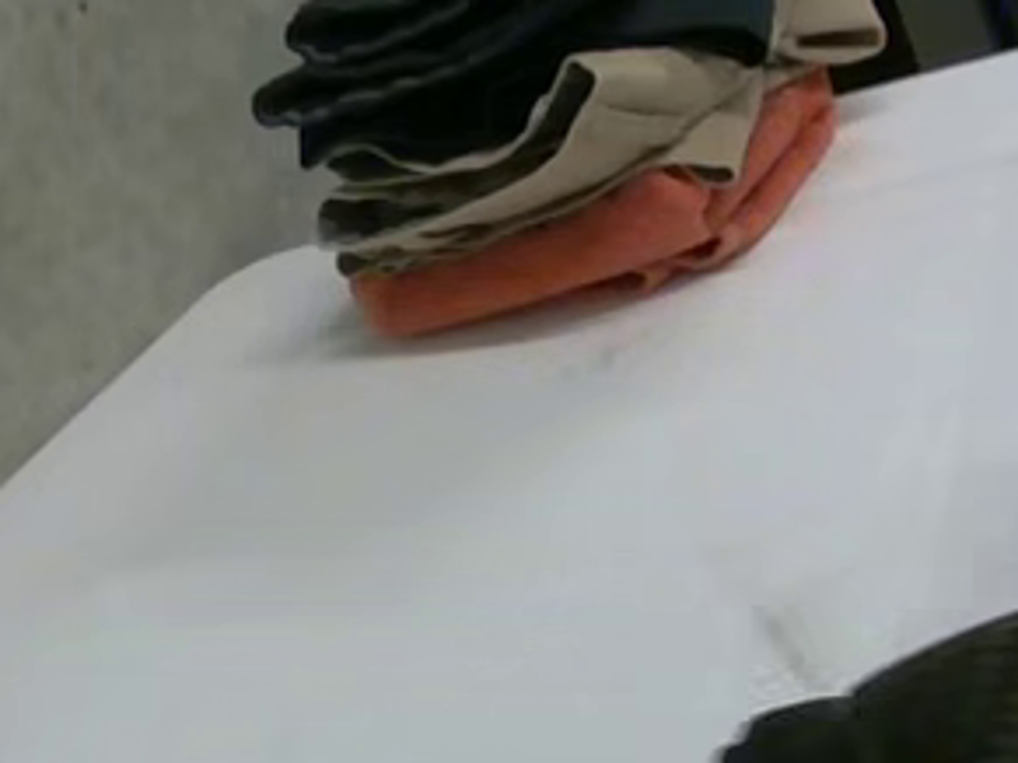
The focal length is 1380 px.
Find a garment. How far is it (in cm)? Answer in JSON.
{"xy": [666, 225], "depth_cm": 57.2}
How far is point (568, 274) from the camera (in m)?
0.603
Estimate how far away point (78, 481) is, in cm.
73.3
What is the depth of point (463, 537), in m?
0.495
